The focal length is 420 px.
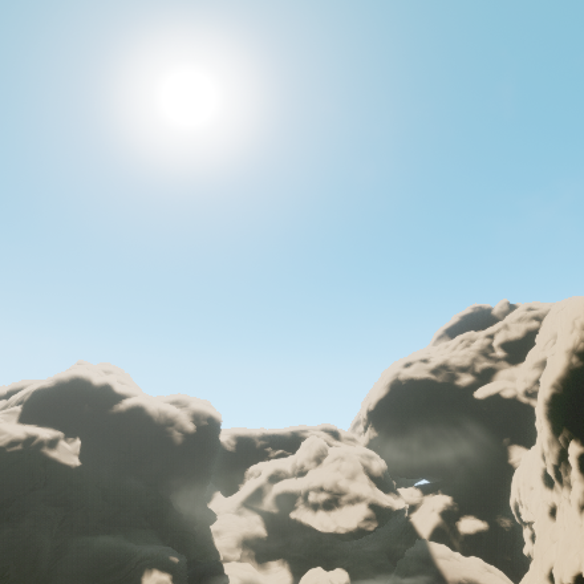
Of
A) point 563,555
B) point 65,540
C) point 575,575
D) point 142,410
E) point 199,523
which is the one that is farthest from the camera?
point 142,410

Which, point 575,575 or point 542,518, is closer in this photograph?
point 575,575

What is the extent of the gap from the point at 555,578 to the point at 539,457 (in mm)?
9043

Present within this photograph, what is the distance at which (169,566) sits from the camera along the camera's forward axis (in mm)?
56555

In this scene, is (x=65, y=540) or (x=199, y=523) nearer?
(x=65, y=540)

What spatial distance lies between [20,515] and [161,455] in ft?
68.7

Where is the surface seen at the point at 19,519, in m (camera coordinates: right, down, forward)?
(-31.80, 26.81, 55.31)

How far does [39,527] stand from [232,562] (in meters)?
37.5

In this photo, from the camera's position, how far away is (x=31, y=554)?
51571 mm

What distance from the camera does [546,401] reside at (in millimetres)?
31830

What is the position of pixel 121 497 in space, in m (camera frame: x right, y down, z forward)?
(-24.18, 29.60, 66.11)

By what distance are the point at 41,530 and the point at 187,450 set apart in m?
24.5

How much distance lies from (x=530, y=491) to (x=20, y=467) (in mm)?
61200

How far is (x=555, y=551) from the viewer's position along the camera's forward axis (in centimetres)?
3094

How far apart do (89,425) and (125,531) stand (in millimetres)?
16923

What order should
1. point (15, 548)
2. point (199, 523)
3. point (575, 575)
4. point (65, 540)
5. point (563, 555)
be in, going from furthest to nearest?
point (199, 523)
point (65, 540)
point (15, 548)
point (563, 555)
point (575, 575)

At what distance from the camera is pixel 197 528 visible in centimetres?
7231

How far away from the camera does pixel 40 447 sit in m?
59.8

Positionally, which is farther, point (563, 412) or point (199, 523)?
point (199, 523)

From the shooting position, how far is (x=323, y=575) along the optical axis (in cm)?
6680

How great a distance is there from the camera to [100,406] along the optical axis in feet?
248

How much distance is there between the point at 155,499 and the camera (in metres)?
68.9

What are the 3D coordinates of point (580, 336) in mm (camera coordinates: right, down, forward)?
(22336, 3416, 30827)
